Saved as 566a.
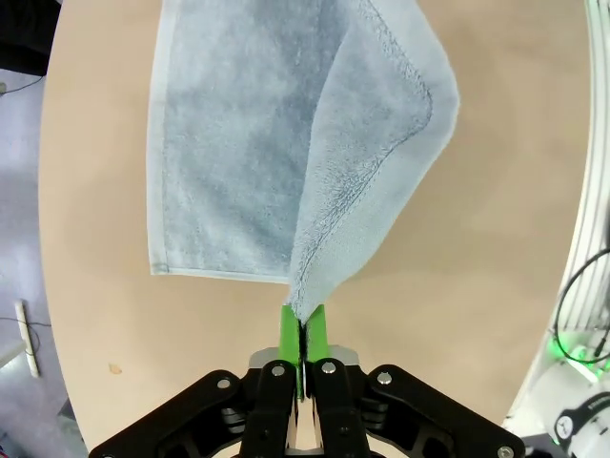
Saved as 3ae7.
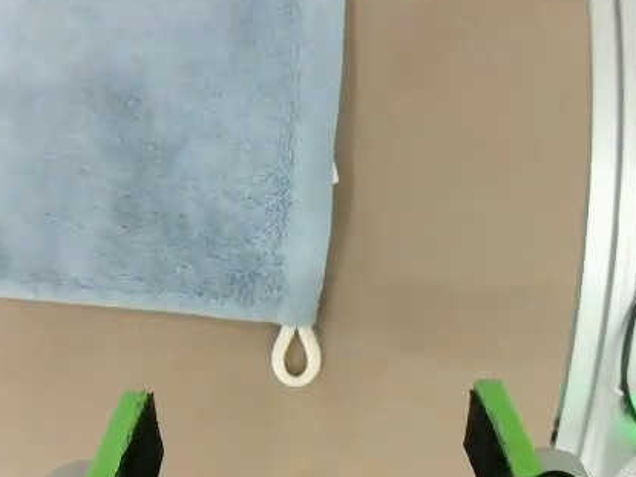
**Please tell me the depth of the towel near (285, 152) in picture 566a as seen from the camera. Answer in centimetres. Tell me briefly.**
Close to 29.0cm.

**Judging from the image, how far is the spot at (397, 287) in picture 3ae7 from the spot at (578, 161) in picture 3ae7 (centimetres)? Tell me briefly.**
Approximately 10.7cm.

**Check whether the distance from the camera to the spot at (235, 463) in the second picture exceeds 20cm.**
Yep.

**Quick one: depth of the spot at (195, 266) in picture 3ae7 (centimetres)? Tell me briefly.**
Somewhere near 24.5cm.

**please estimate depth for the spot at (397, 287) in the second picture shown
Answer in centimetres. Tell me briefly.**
25.1cm from the camera.

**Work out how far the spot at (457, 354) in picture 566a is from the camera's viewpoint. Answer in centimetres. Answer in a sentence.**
The depth is 32.7cm.

